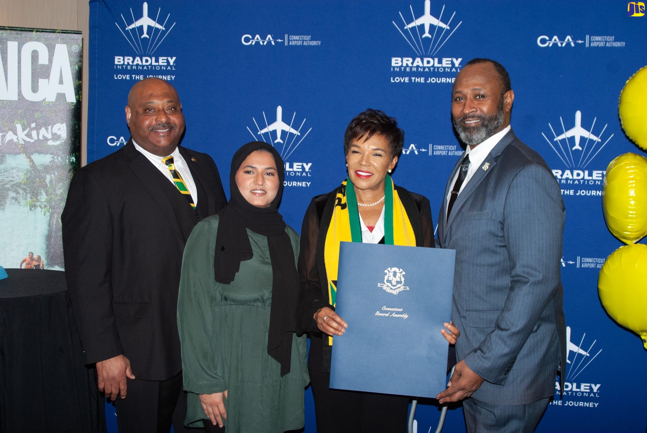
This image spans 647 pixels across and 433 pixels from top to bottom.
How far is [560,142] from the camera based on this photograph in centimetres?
314

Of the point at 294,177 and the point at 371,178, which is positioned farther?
the point at 294,177

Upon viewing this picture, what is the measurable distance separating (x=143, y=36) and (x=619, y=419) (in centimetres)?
470

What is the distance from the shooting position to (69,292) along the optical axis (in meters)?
2.28

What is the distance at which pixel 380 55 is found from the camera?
321 centimetres

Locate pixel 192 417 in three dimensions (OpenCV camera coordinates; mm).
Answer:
(-644, 992, 2090)

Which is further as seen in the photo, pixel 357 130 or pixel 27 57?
pixel 27 57

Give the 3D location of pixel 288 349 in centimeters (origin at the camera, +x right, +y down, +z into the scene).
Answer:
(-17, 66, 211)

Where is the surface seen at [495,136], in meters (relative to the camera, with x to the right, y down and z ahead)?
(0.88, -0.41, 2.16)

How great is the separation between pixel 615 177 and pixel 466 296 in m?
1.48

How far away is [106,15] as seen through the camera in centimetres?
332

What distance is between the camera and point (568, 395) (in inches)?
128

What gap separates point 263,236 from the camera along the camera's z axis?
222cm

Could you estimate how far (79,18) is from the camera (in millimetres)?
3549

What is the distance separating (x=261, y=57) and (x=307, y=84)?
1.35 feet

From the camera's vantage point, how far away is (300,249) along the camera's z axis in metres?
2.31

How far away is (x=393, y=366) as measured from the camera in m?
1.94

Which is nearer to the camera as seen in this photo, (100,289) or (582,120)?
(100,289)

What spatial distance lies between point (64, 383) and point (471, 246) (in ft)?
7.62

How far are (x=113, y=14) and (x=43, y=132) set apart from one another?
3.51ft

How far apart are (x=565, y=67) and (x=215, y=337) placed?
9.98 feet
